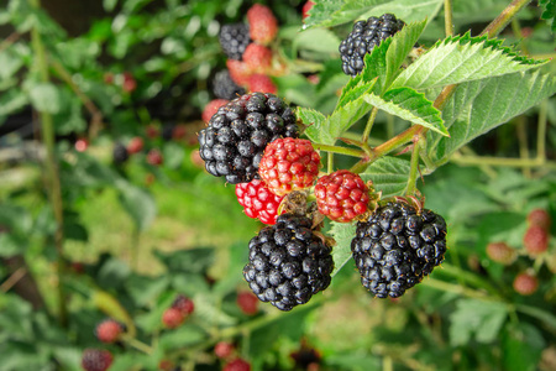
Operator: Looking at this photo, is point (x=387, y=66) or the berry cluster at pixel (x=248, y=53) farther from where the picture was taken?
A) the berry cluster at pixel (x=248, y=53)
B) point (x=387, y=66)
Robot: A
Operator: What depth would a depth sensor at the camera report for the ripe black blackberry at pixel (x=244, y=135)?
A) 187 mm
B) 124 mm
Robot: A
Operator: Does the green serrated leaf at pixel (x=462, y=63) lie beyond 340 mm of the camera?
A) Yes
B) No
Robot: B
Operator: The unripe red berry at pixel (x=289, y=165) and point (x=131, y=197): which is further from the camera?
A) point (x=131, y=197)
B) the unripe red berry at pixel (x=289, y=165)
Robot: A
Operator: Out of point (x=353, y=0) and point (x=120, y=304), which is closer in?
A) point (x=353, y=0)
B) point (x=120, y=304)
Robot: A
